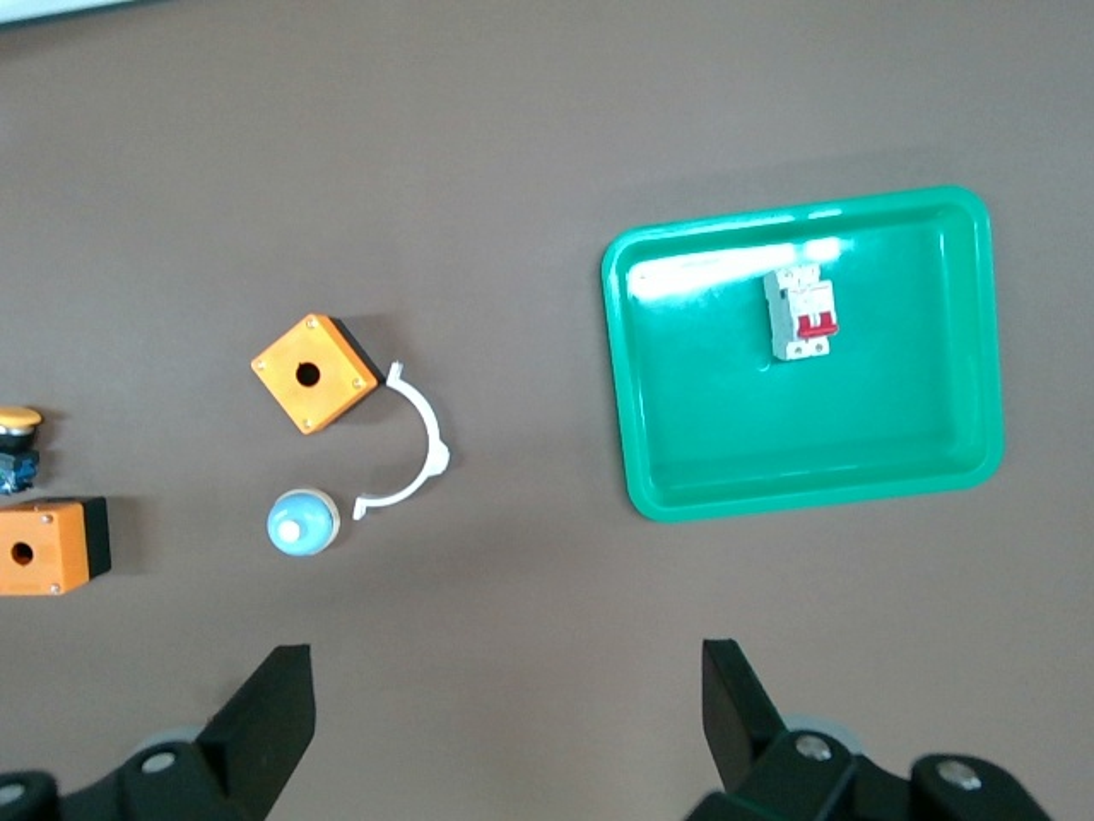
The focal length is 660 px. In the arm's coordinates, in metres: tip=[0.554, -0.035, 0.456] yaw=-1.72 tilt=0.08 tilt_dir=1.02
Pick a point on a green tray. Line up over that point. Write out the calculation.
Green tray: at (641, 460)
Going straight down, the gripper lands at: (569, 434)
Error right in the picture: about 0.066 m
Error up in the picture: about -0.021 m
Picture right, in the arm's axes = (cos(yaw), sin(yaw)) = (cos(-1.72), sin(-1.72)) = (-0.149, -0.989)
Picture up, in the arm's axes = (-sin(yaw), cos(yaw)) = (0.989, -0.149)
Move = error right * picture right + error up * picture up = 0.066 * (-0.149, -0.989) + (-0.021) * (0.989, -0.149) = (-0.031, -0.062) m
Target = tip + move = (0.554, -0.035) + (-0.031, -0.062) = (0.523, -0.097) m
Length of the move = sqrt((-0.031)^2 + (-0.062)^2) = 0.069 m
Lined up to begin with (within 0.02 m)? 0.069 >= 0.02, so no
